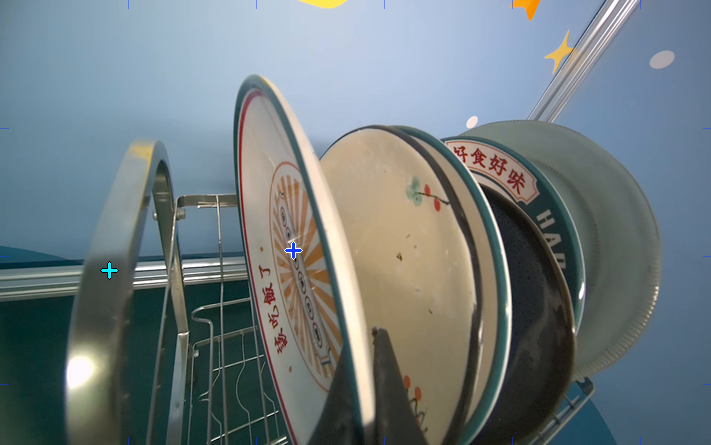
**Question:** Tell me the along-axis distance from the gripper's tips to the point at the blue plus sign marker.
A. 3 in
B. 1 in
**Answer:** A

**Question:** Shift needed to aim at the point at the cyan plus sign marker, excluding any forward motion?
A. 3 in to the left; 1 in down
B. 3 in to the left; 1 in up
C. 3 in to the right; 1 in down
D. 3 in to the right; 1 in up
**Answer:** B

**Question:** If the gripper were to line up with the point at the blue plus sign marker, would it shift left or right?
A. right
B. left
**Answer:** B

